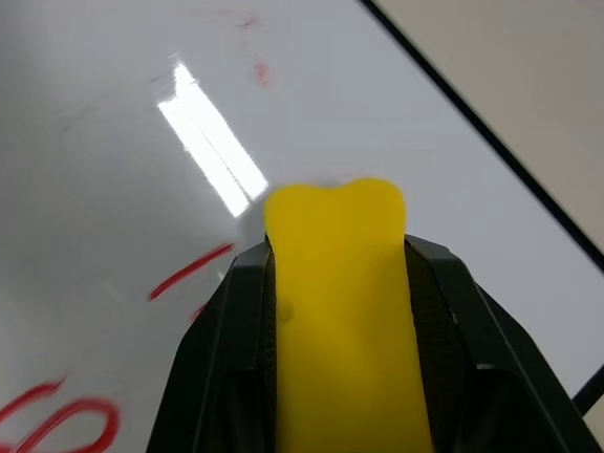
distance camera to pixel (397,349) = 82 millimeters
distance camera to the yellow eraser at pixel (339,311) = 87 millimeters
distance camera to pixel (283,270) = 92 millimeters
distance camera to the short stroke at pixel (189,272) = 115 millimeters
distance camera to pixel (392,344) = 83 millimeters
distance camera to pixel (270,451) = 70 millimeters
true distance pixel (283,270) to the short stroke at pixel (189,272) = 36 millimeters
